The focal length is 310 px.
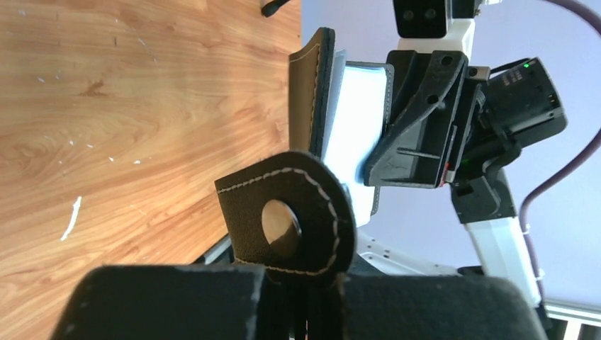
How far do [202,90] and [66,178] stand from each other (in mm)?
181

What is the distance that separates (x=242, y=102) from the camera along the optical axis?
452mm

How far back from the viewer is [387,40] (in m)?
0.655

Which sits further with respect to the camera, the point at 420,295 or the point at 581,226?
the point at 581,226

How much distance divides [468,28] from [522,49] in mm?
481

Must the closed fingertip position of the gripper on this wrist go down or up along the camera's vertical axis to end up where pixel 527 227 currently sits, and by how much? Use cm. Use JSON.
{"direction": "down", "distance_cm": 5.2}

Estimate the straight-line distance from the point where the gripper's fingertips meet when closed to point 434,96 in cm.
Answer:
13.0

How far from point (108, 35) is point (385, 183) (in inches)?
9.70

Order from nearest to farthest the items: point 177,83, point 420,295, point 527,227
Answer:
1. point 420,295
2. point 177,83
3. point 527,227

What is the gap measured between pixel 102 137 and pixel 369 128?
213 mm

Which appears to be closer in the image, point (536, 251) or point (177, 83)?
point (177, 83)

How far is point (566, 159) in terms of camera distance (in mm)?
618

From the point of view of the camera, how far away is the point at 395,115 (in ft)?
0.724

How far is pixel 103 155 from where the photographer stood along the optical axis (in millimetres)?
249

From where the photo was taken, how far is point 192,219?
36.0cm

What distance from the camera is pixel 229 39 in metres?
0.408

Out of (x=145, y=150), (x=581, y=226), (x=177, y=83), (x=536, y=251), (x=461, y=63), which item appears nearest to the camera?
(x=461, y=63)

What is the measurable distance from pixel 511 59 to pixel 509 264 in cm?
43.1

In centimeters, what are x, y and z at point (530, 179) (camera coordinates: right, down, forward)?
(47.9, 1.4, 64.7)

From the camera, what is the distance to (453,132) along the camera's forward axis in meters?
0.229

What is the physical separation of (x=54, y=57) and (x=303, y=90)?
18.9 centimetres

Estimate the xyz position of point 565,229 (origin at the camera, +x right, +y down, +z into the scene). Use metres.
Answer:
(0.567, 0.124, 0.660)

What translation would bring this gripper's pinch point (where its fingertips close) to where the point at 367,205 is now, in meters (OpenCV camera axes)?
(0.041, 0.004, 0.047)

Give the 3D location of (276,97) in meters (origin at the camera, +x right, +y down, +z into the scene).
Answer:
(-0.054, -0.140, 0.567)

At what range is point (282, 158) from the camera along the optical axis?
77mm

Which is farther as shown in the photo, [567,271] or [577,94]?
[567,271]

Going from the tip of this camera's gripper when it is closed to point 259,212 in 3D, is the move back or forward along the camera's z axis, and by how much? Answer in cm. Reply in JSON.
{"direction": "back", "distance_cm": 6.3}
